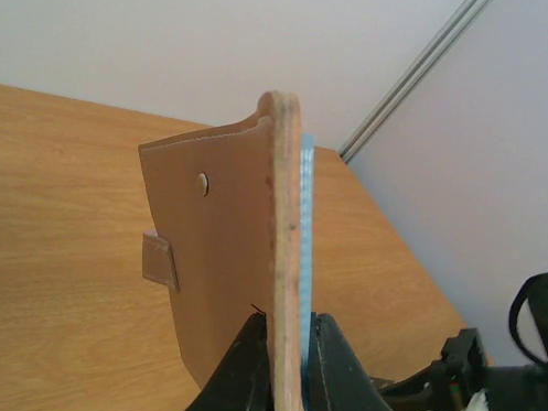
| camera proximity the spot at 431,28 vs the spot at 118,52 | spot at 118,52 |
| the spot at 512,128 ↔ the spot at 394,50 distance (cm) | 26.3 |
| the spot at 46,209 distance to camera (cm) | 44.0 |
